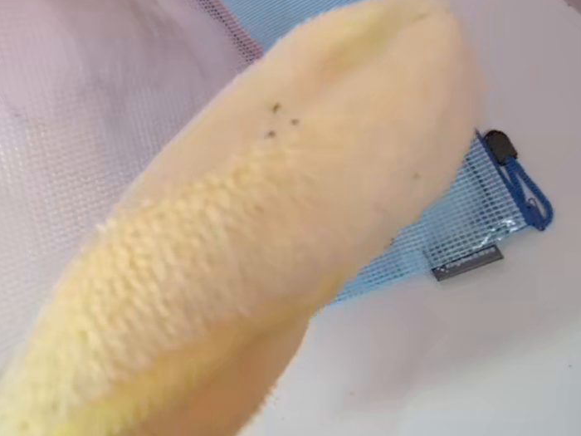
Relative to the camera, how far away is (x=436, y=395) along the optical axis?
0.38 meters

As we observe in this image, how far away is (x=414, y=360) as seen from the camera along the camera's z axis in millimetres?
384

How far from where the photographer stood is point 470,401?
0.37 m

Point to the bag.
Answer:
(22,38)

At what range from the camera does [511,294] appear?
0.39 m

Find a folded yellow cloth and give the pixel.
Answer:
(238,228)

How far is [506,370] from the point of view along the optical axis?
377 millimetres

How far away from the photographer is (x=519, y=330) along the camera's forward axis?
381 mm

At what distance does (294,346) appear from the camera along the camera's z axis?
110 mm

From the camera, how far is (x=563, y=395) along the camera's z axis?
36.9 centimetres
